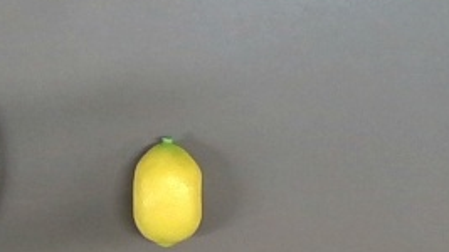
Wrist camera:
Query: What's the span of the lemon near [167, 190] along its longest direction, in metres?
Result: approximately 0.093 meters
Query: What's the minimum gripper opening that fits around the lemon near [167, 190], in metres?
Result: approximately 0.059 meters
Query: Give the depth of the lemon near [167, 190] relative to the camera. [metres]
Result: approximately 0.529 meters
